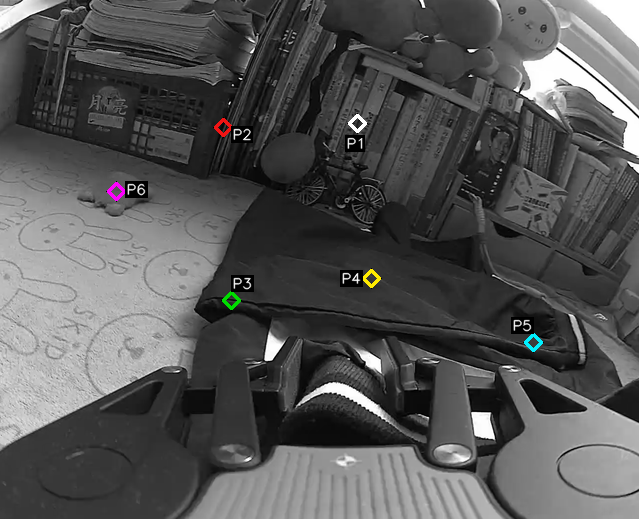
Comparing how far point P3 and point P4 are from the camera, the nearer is point P3.
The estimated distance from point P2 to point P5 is forty-seven centimetres.
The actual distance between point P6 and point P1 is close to thirty-five centimetres.
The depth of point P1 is fifty-two centimetres.
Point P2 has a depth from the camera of forty-seven centimetres.
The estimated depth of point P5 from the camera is thirty-five centimetres.
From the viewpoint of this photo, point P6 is thirty-four centimetres away.
